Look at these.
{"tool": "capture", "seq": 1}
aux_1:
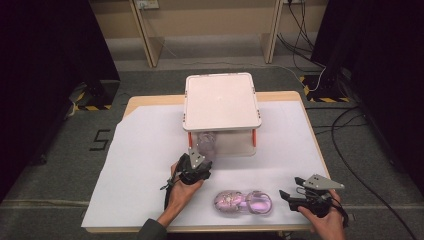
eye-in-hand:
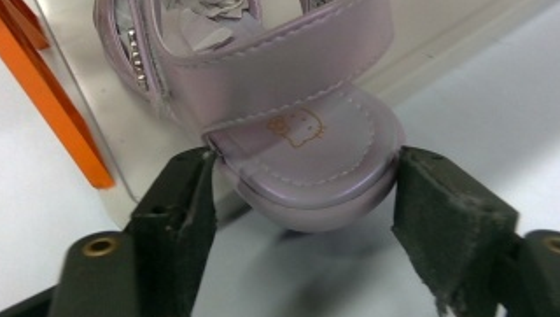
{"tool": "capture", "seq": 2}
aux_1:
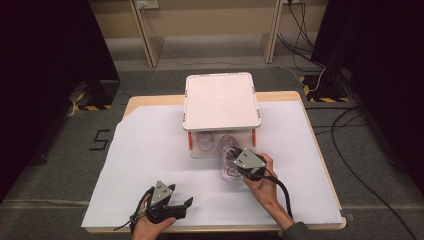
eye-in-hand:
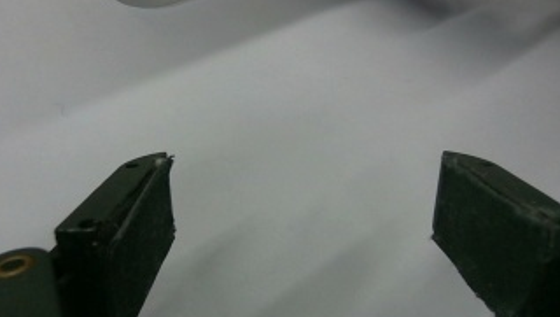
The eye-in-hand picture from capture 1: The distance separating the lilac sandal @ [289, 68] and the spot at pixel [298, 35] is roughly 0.007 metres.
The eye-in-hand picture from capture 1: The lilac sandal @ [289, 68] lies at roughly 0.082 metres from the camera.
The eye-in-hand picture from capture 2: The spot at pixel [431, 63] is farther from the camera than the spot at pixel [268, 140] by 0.037 metres.
